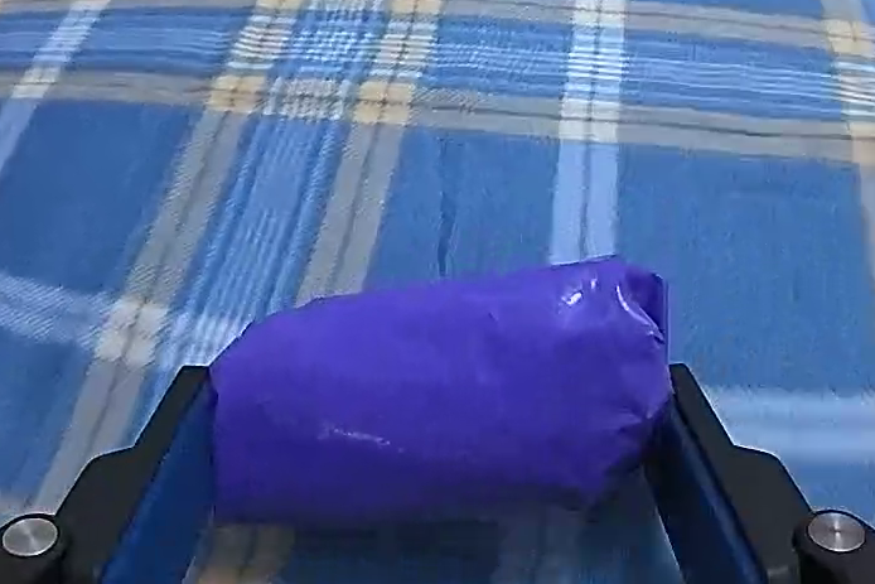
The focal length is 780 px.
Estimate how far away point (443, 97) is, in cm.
17.8
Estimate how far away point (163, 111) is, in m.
0.185
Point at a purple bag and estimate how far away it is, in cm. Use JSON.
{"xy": [523, 387], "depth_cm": 9.6}
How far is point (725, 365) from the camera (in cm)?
13.1
